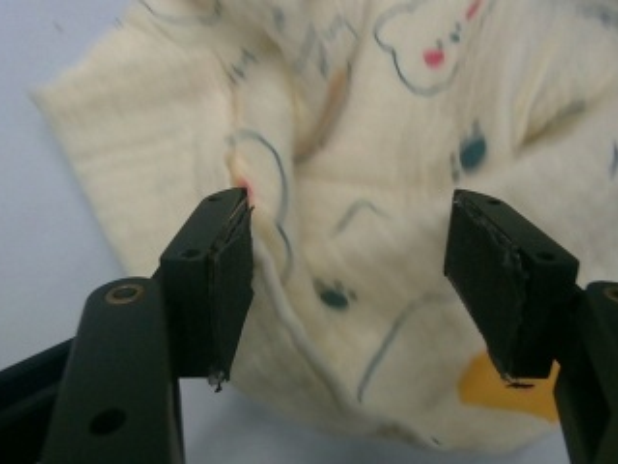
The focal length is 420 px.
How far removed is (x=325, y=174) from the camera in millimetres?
163

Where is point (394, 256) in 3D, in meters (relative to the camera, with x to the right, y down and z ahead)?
(0.027, 0.008, 0.133)

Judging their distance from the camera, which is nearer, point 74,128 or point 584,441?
point 584,441

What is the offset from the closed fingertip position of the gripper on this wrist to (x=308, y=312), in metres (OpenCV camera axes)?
(-0.014, 0.024, 0.027)

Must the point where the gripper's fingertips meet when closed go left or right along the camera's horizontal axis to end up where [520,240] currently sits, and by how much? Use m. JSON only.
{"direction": "right", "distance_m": 0.028}

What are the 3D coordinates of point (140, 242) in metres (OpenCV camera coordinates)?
(-0.058, 0.004, 0.147)

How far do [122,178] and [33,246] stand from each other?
0.039 m

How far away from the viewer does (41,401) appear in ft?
0.218

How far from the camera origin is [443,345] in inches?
5.24

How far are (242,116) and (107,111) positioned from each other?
5.7 cm

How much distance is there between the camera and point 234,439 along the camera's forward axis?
13.7 centimetres

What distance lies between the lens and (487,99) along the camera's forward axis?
16.8cm

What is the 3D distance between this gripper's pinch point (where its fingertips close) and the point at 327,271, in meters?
0.037

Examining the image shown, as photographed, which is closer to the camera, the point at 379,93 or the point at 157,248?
the point at 157,248

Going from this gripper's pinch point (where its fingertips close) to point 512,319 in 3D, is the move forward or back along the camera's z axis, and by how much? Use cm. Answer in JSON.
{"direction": "back", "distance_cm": 3.3}

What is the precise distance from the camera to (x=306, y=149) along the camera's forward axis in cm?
16.7

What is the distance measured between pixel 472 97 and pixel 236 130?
0.317 feet

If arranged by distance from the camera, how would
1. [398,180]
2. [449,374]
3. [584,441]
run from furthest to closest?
[398,180], [449,374], [584,441]

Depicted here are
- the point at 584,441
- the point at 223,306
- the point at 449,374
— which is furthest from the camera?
the point at 449,374

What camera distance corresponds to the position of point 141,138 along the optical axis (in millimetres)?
166

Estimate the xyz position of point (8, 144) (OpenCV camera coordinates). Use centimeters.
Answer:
(-11.6, -3.4, 16.5)

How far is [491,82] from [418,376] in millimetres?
122

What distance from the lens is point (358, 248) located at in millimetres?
142

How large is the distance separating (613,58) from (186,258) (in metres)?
0.203

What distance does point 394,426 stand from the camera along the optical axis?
12.8 centimetres

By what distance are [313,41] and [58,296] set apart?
0.135m

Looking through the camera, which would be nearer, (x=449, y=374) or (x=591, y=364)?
(x=591, y=364)
